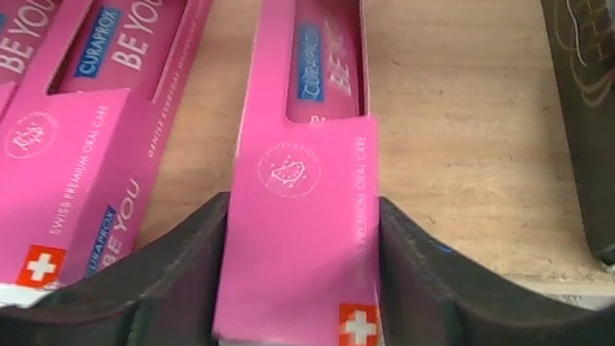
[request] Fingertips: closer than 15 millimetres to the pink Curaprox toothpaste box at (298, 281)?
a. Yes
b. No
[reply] b
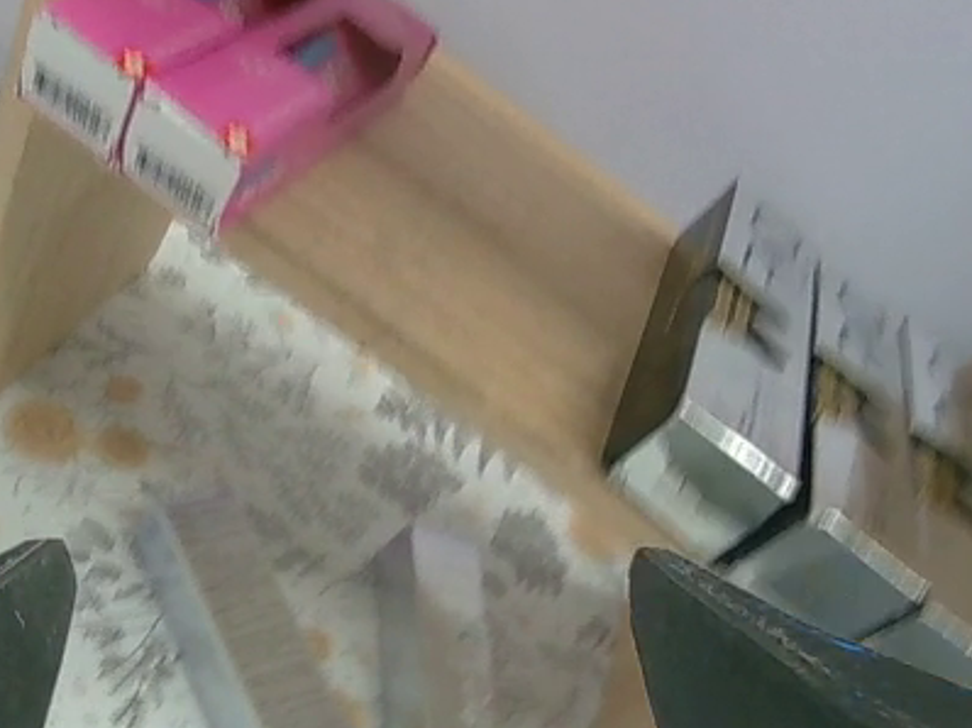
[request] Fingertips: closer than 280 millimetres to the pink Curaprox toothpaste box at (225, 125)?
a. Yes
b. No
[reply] a
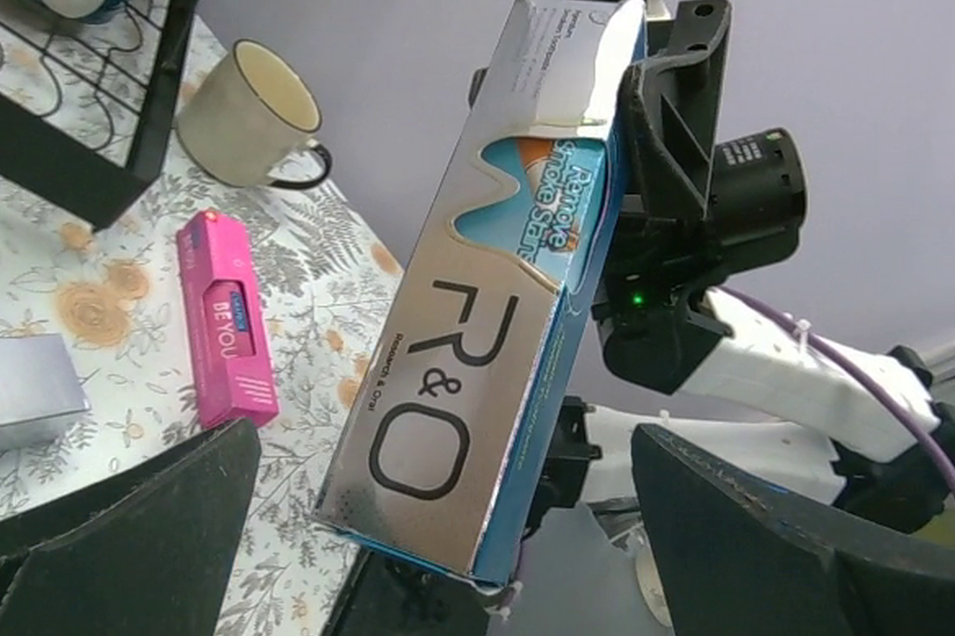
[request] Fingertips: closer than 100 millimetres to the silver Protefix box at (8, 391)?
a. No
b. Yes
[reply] a
